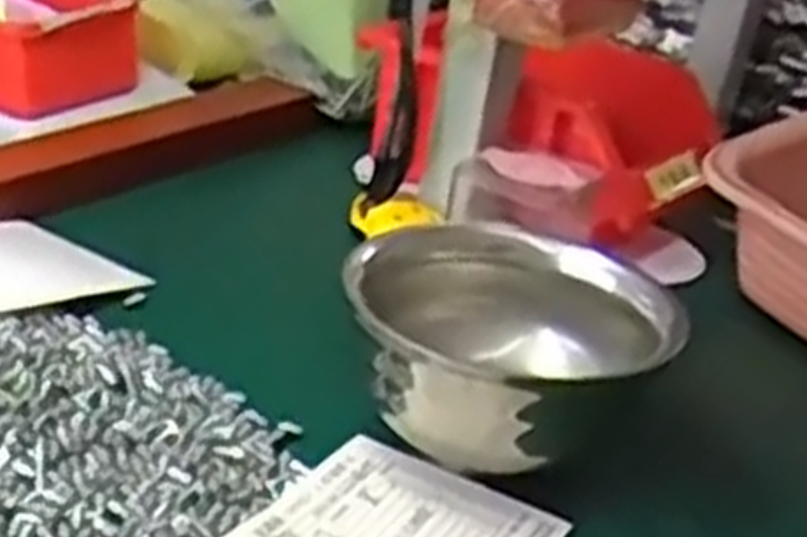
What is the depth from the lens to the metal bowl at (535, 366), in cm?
53.2
